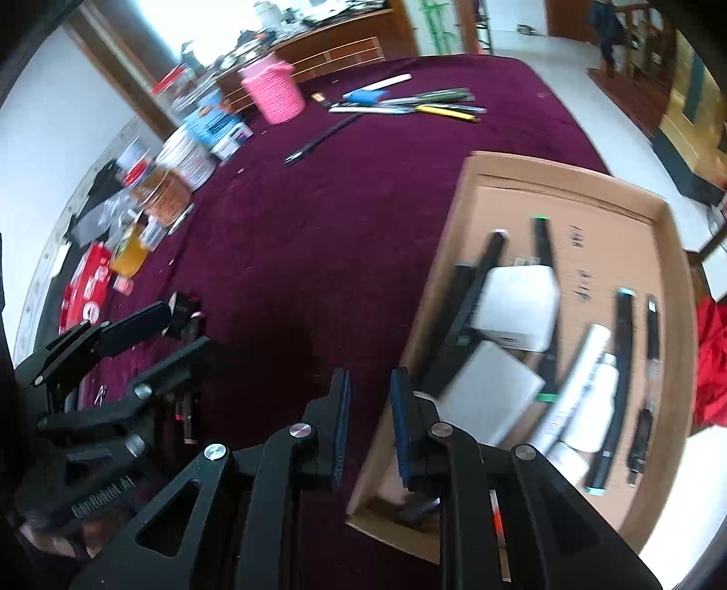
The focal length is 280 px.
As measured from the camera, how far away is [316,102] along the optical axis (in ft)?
1.43

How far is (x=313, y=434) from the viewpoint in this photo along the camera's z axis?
0.08 m

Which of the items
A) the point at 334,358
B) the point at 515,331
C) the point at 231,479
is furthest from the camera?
the point at 334,358

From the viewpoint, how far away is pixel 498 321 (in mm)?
158

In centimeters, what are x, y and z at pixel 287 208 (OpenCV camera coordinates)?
(-9.4, -11.9, 31.5)

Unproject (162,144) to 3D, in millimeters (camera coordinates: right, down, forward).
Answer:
(-1280, -1030, 1189)

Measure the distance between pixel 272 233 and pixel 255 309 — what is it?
0.312 feet

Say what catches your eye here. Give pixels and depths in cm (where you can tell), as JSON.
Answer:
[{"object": "pink basket", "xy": [273, 91], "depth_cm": 36.5}, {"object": "single black pen", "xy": [318, 139], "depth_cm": 35.5}, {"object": "shallow cardboard box", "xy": [459, 245], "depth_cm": 20.9}, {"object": "red cloth", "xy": [714, 363]}]

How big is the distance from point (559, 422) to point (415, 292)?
147mm

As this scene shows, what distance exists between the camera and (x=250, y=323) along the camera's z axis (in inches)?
10.35

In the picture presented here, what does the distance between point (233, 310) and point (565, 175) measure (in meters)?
0.35

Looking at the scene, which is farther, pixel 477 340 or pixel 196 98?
pixel 196 98

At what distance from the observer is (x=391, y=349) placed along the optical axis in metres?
0.21

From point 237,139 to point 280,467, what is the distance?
22.44 inches

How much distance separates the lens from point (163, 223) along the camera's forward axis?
399mm

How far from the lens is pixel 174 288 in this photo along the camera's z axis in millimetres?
336

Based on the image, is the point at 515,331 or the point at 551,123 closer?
the point at 515,331

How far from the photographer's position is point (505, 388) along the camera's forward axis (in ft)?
0.47
